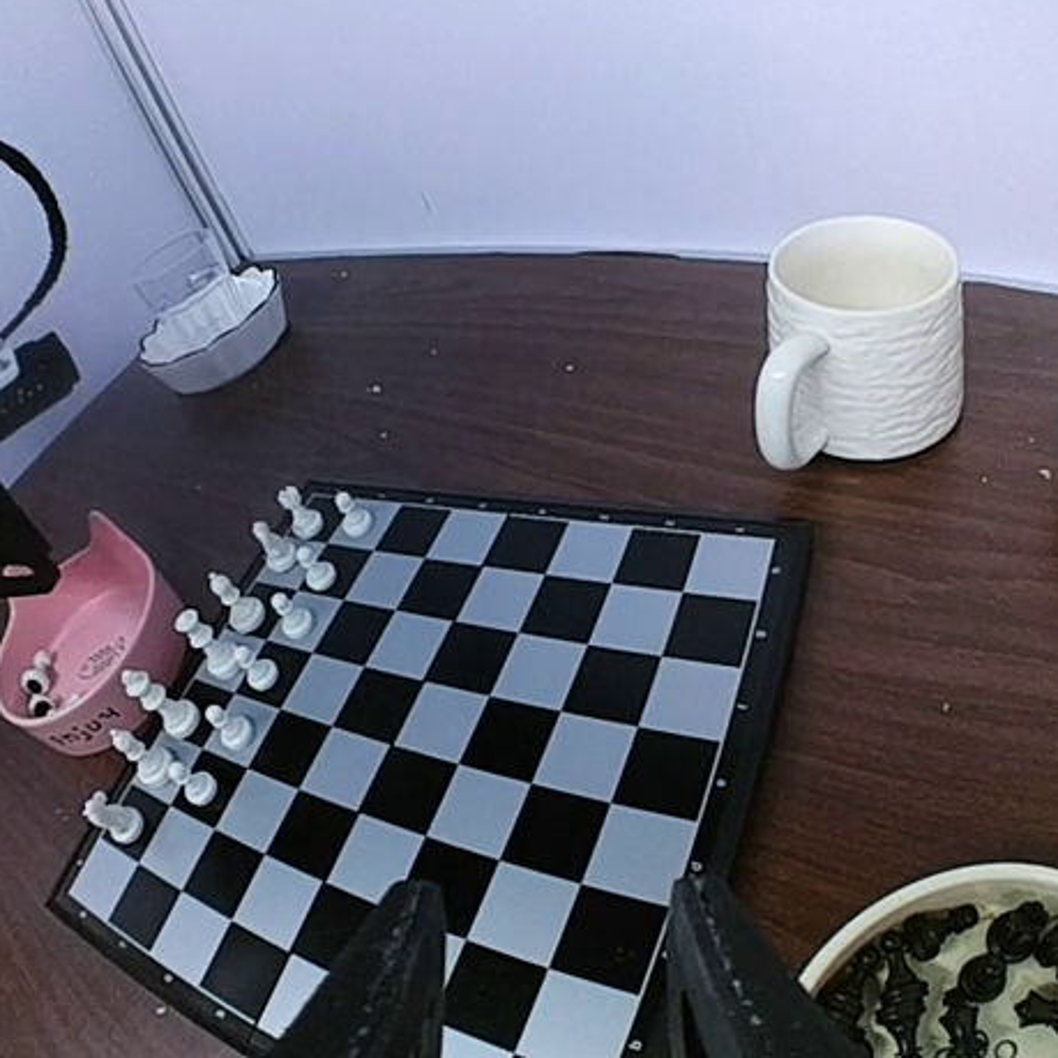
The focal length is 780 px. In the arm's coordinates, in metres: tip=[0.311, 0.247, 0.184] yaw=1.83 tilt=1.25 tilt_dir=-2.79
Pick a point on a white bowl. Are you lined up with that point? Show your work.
White bowl: at (1001, 886)
Going straight down, the gripper lands at: (709, 1046)
Offset right in the picture ≈ 0.096 m
Offset up in the picture ≈ 0.026 m
Picture right, in the arm's axes = (cos(yaw), sin(yaw)) = (cos(1.83), sin(1.83)) = (-0.256, 0.967)
Picture up, in the arm's axes = (-sin(yaw), cos(yaw)) = (-0.967, -0.256)
Move = offset right × picture right + offset up × picture up = 0.096 × (-0.256, 0.967) + 0.026 × (-0.967, -0.256) = (-0.050, 0.086) m
New position = tip + move = (0.311, 0.247) + (-0.050, 0.086) = (0.261, 0.333) m
Distance to move = √((-0.050)² + 0.086²) = 0.099 m
Lined up (within 0.02 m)? 0.099 ≥ 0.02, so no
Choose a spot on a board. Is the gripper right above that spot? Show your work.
Board: at (519, 713)
Going straight down, the gripper lands at: (709, 1046)
Offset right in the picture ≈ -0.058 m
Offset up in the picture ≈ 0.131 m
Picture right, in the arm's axes = (cos(yaw), sin(yaw)) = (cos(1.83), sin(1.83)) = (-0.256, 0.967)
Picture up, in the arm's axes = (-sin(yaw), cos(yaw)) = (-0.967, -0.256)
Move = offset right × picture right + offset up × picture up = -0.058 × (-0.256, 0.967) + 0.131 × (-0.967, -0.256) = (-0.112, -0.090) m
New position = tip + move = (0.311, 0.247) + (-0.112, -0.090) = (0.199, 0.157) m
Distance to move = √((-0.112)² + (-0.090)²) = 0.144 m
Lined up (within 0.02 m)? 0.144 ≥ 0.02, so no
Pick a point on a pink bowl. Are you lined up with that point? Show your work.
Pink bowl: at (104, 621)
Going straight down, the gripper lands at: (709, 1046)
Offset right in the picture ≈ -0.328 m
Offset up in the picture ≈ 0.231 m
Picture right, in the arm's axes = (cos(yaw), sin(yaw)) = (cos(1.83), sin(1.83)) = (-0.256, 0.967)
Picture up, in the arm's axes = (-sin(yaw), cos(yaw)) = (-0.967, -0.256)
Move = offset right × picture right + offset up × picture up = -0.328 × (-0.256, 0.967) + 0.231 × (-0.967, -0.256) = (-0.139, -0.376) m
New position = tip + move = (0.311, 0.247) + (-0.139, -0.376) = (0.172, -0.129) m
Distance to move = √((-0.139)² + (-0.376)²) = 0.401 m
Lined up (within 0.02 m)? 0.401 ≥ 0.02, so no
